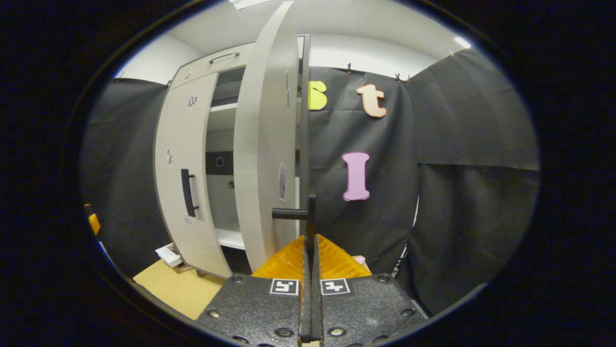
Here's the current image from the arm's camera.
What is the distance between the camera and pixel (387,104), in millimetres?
It's roughly 822 mm from the lens.
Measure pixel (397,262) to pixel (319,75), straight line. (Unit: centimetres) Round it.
Somewhere around 169 cm.
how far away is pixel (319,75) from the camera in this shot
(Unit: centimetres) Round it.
About 83 cm from the camera.
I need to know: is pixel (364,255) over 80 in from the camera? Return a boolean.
false
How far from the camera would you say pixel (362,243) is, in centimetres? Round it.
The camera is 92 cm from pixel (362,243).
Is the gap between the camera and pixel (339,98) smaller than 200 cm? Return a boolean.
true
